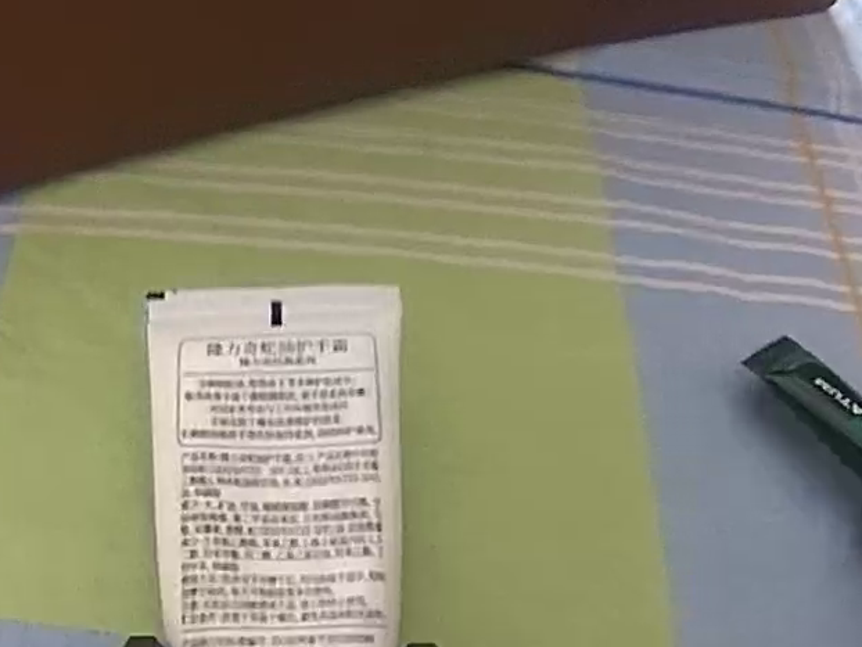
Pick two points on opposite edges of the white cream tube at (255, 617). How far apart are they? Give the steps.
Physical size: about 3.7 cm
Opposite edges: (161, 617), (399, 617)
Size in the image = 399 - 161 = 238 px
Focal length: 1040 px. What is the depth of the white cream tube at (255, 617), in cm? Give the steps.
Depth = focal length * physical size / size in the image = 1040 * 3.7 / 238 = 16.2 cm
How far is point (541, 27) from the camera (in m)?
0.27
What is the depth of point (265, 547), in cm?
16.1
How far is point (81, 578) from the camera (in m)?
0.20
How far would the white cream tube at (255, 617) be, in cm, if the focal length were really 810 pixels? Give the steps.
Depth = focal length * physical size / size in the image = 810 * 3.7 / 238 = 12.6 cm
